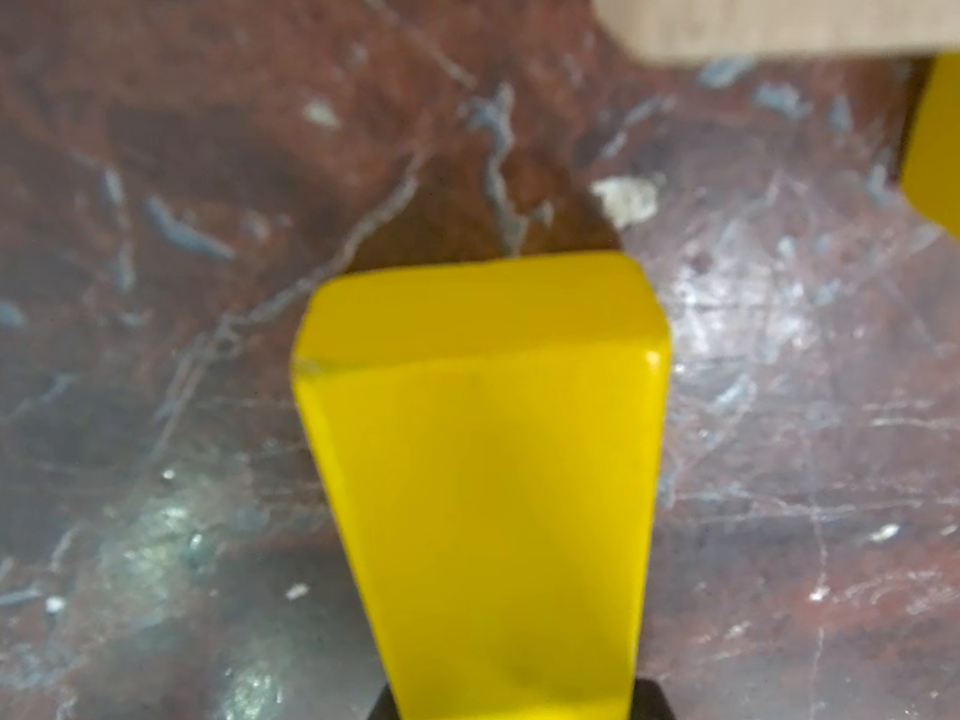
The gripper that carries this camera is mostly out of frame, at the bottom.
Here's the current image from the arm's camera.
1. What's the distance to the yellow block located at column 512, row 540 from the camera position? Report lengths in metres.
It's 0.056 m away.
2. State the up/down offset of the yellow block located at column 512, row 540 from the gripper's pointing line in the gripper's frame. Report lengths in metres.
It's 0.050 m up.
